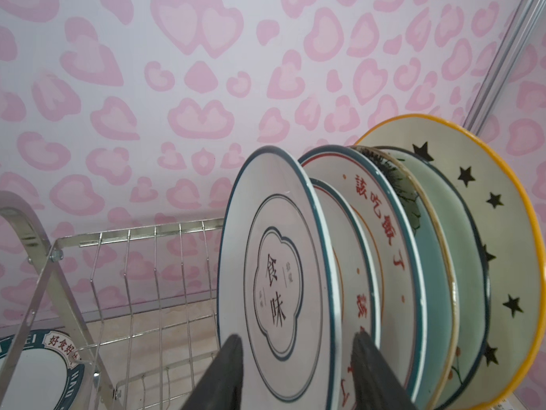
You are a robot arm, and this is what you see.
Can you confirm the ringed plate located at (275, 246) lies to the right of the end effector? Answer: No.
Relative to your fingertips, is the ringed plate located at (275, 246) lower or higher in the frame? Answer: Higher.
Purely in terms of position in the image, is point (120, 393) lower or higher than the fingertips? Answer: Lower.
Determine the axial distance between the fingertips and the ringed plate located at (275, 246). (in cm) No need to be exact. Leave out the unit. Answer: 8
